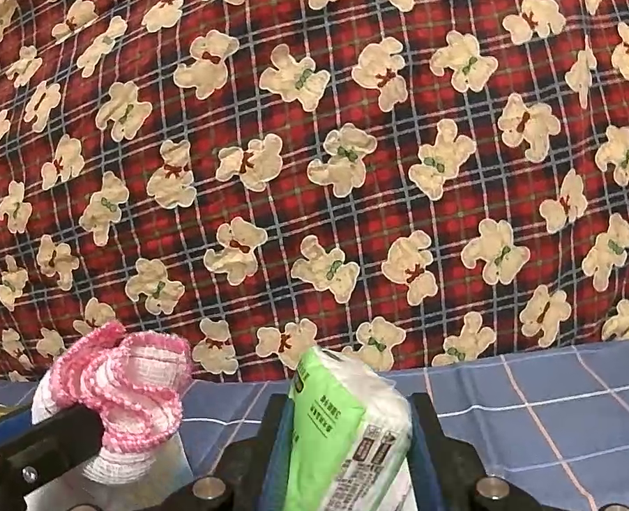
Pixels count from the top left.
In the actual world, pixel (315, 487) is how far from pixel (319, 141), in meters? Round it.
approx. 0.37m
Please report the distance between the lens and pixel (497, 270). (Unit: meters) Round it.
approx. 0.43m
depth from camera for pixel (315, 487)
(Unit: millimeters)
approx. 95mm
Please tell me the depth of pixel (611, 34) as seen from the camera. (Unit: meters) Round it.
approx. 0.37m
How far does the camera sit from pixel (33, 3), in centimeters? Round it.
approx. 44cm
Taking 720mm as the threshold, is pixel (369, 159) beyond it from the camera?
no
